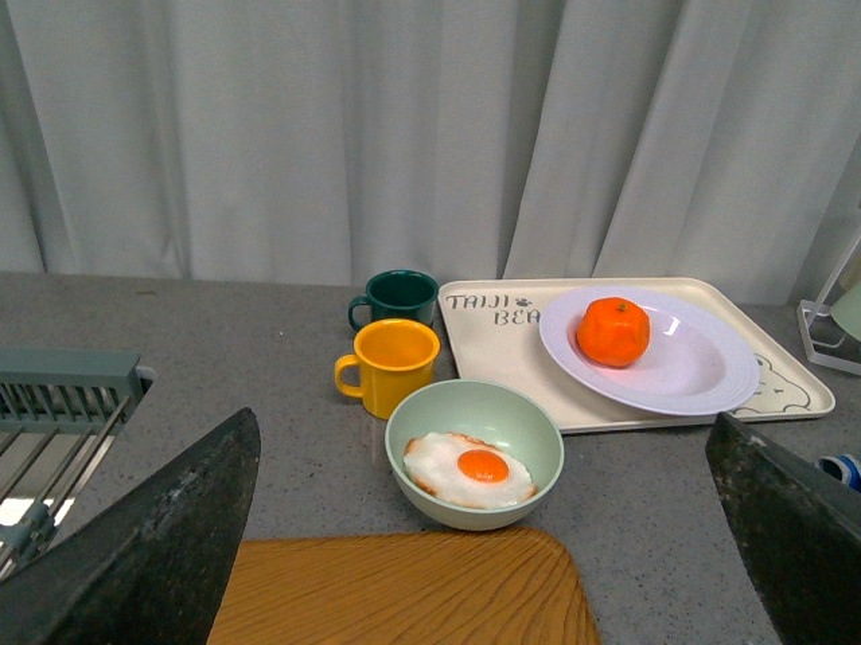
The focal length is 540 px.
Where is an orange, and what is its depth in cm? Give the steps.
Location: (614, 329)
Edges: (584, 317), (646, 348)
Size in pixels = √((646 − 584)² + (348 − 317)²) = 69 px
True size ≈ 6.9 cm
Distance = focal length × true size ÷ size in pixels = 540 × 6.9 ÷ 69 = 54.0 cm
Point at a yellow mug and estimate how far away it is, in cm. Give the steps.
Location: (396, 350)
Edges: (361, 402), (419, 322)
Size in pixels = √((419 − 361)² + (402 − 322)²) = 99 px
True size ≈ 9.1 cm
Distance = focal length × true size ÷ size in pixels = 540 × 9.1 ÷ 99 = 49.6 cm
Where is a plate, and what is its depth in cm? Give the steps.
Location: (697, 368)
Edges: (540, 321), (757, 379)
Size in pixels = √((757 − 540)² + (379 − 321)²) = 225 px
True size ≈ 22.5 cm
Distance = focal length × true size ÷ size in pixels = 540 × 22.5 ÷ 225 = 54.0 cm
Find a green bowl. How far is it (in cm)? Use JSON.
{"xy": [491, 413], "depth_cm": 45.9}
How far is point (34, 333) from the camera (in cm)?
58.8
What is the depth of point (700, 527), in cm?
41.4
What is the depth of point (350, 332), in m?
0.616
